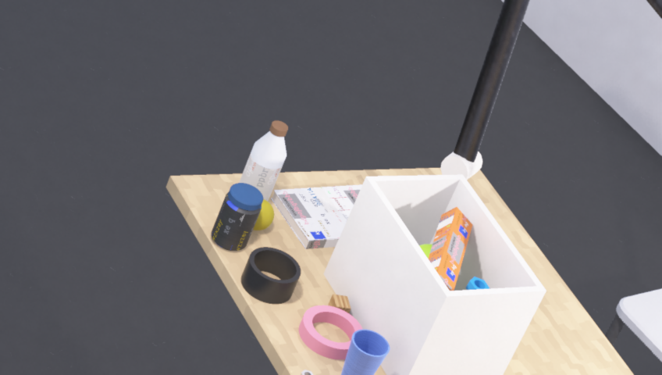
Looking at the spot at pixel (507, 189) and the bottle located at (266, 159), the one further back is the spot at pixel (507, 189).
The distance between the lens and the box located at (450, 246) is 3.6 m.
Of the spot at pixel (247, 139) and the spot at pixel (425, 333), the camera is farther from the spot at pixel (247, 139).
Along the camera's viewing axis, the spot at pixel (333, 201) is 3.9 m out.
For the spot at pixel (47, 62) versus the spot at pixel (316, 227), the deeper object is the spot at pixel (47, 62).
From the lens, the spot at pixel (341, 219) is about 3.9 m away.
